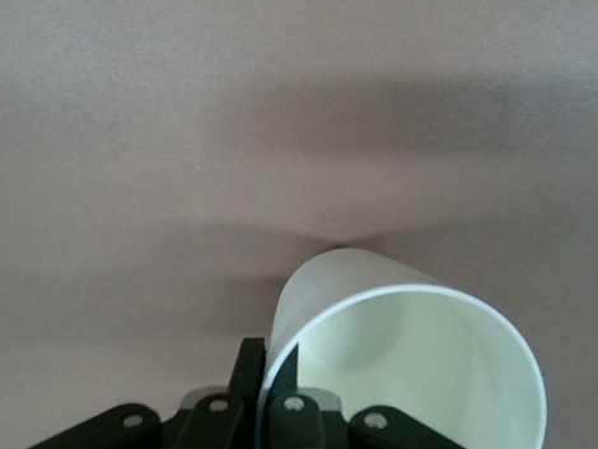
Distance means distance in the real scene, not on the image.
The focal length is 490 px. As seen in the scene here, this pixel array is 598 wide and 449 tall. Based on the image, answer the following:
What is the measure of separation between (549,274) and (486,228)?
0.04 meters

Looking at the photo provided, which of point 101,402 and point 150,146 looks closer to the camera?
point 150,146

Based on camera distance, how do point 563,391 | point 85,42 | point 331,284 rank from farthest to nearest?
point 563,391
point 85,42
point 331,284

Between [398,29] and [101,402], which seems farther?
[101,402]

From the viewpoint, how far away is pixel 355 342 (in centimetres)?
21.6

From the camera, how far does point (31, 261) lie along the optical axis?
0.21 meters

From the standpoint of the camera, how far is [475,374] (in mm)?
167

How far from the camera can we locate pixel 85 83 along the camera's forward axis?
0.19 meters

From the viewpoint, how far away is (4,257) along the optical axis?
0.21 meters

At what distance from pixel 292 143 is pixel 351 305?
0.07m

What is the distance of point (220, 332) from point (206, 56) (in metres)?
0.12

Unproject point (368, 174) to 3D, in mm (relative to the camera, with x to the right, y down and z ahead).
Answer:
(29, -21, 206)

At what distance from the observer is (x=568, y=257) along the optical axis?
218 mm

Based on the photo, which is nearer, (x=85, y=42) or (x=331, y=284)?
(x=331, y=284)

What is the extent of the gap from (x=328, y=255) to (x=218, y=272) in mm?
49

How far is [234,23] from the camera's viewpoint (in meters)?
0.19

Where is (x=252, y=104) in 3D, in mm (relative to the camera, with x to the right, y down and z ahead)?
(-19, -48, 198)

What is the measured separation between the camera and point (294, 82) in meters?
0.20

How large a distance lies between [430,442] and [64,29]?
0.19 metres

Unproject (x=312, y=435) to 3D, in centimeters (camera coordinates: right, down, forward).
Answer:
(0.3, 4.5, 10.8)

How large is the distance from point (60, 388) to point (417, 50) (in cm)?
21.8

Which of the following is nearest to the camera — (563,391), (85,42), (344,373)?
(85,42)

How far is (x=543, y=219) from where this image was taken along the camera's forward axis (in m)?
0.21
